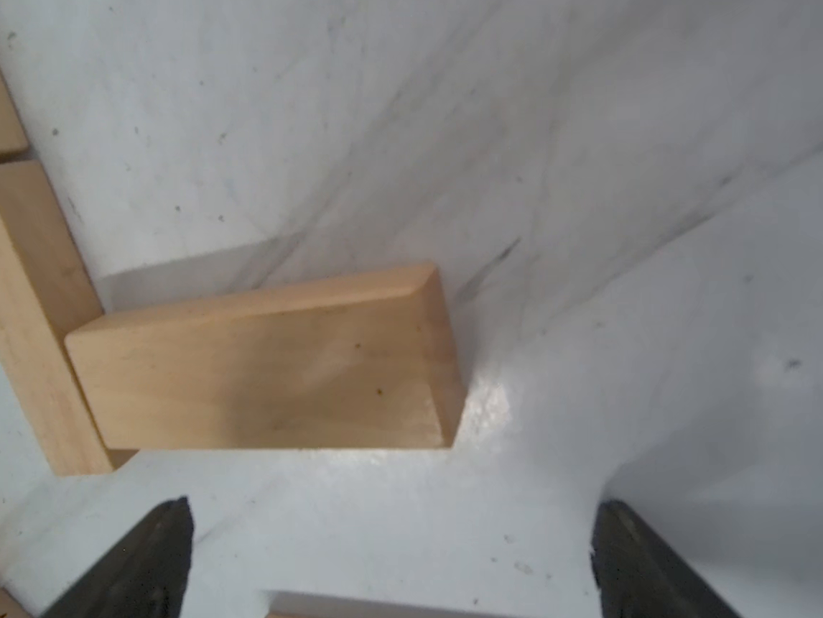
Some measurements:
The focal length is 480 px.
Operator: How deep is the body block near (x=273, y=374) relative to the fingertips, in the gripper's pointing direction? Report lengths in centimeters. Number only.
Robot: 1.1
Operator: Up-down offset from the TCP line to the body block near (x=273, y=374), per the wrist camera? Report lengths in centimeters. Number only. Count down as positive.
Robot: -2.7
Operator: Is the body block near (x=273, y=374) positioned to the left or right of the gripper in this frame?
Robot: left
